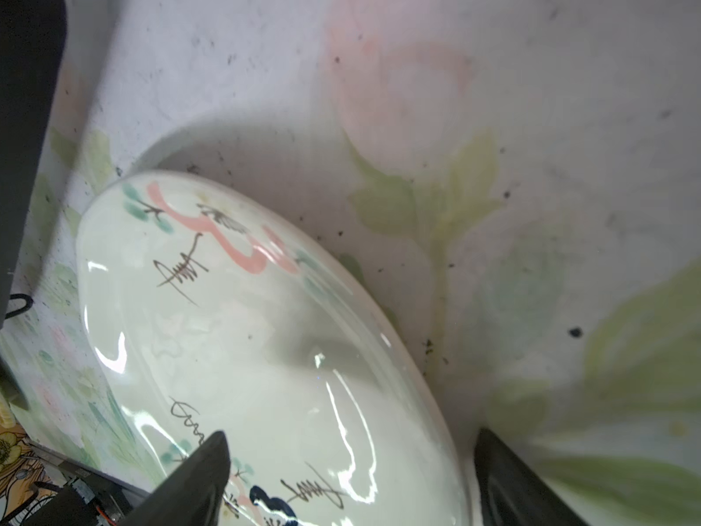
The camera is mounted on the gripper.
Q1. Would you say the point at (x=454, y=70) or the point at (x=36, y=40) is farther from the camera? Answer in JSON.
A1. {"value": "point at (x=36, y=40)"}

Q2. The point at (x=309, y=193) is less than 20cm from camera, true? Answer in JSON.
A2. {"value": true}

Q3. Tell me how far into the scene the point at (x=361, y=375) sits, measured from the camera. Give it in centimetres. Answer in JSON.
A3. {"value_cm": 10.3}

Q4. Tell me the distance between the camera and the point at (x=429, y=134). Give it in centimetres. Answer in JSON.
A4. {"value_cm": 7.4}

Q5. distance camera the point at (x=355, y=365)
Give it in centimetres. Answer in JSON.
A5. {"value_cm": 10.3}

